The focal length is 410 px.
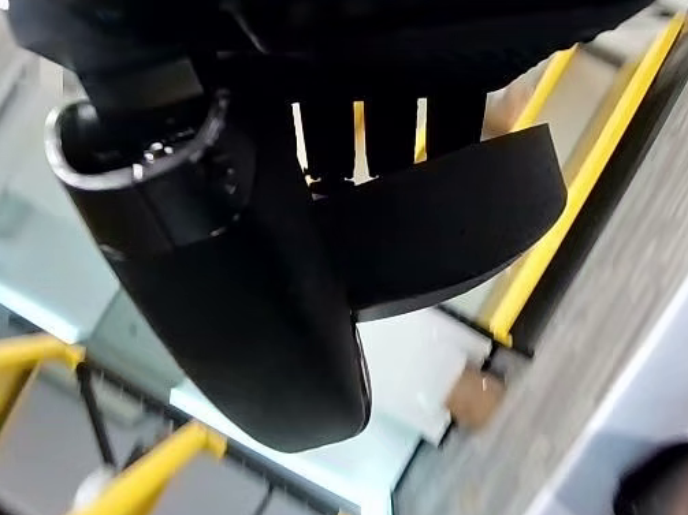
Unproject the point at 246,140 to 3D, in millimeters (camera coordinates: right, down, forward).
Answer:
(-15, -18, 64)

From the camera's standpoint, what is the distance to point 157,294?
7.2 centimetres

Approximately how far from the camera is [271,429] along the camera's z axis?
0.088 metres

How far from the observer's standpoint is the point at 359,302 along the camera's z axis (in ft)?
0.270

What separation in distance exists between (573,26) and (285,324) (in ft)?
0.223

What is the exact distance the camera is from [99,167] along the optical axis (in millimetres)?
64

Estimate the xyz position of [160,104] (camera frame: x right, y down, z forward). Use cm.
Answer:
(-2.7, -2.2, 6.0)

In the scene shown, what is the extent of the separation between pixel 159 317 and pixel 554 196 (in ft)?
0.305

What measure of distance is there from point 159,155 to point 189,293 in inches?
0.93

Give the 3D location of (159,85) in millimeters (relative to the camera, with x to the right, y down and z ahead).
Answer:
(-26, -24, 58)

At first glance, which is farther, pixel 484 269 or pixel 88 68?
pixel 484 269

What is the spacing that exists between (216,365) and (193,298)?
15 mm

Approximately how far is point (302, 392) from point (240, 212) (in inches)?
1.52

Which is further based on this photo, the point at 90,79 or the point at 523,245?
the point at 523,245

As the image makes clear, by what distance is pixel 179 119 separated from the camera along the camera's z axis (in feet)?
0.202

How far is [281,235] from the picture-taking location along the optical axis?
7.0 centimetres

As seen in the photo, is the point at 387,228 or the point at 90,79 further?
the point at 387,228

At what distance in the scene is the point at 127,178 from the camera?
6.0 cm

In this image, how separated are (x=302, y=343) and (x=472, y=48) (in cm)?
6.0

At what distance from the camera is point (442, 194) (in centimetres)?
9.0

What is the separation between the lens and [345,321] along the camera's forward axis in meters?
0.082
